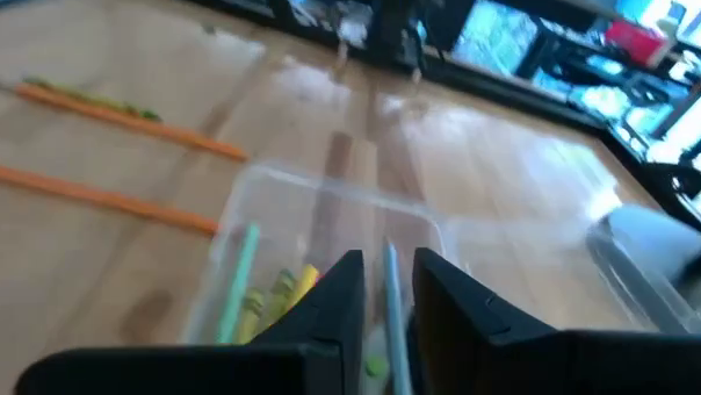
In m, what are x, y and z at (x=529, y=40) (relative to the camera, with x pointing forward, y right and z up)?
(2.500, 1.189, 1.043)

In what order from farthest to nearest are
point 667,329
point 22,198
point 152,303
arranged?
point 667,329, point 22,198, point 152,303

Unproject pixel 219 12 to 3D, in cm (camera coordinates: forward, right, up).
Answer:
(50.4, -17.4, 24.7)

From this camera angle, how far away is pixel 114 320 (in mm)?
165

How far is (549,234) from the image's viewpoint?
0.327 metres

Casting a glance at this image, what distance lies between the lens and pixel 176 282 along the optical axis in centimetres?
18.8

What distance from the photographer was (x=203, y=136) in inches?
11.27

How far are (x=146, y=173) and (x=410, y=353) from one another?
192mm

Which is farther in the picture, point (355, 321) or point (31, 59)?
point (31, 59)

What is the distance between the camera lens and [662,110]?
3.015 meters

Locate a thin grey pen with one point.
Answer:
(392, 321)

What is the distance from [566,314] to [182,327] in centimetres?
24.0

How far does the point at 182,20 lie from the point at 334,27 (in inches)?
7.77

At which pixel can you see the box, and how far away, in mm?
[322, 223], 253 mm

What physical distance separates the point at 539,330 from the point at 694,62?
2924 mm

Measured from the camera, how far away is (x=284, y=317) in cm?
6.7

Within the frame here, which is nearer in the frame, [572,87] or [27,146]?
[27,146]

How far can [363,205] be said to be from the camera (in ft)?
0.921

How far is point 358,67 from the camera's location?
19.65 inches
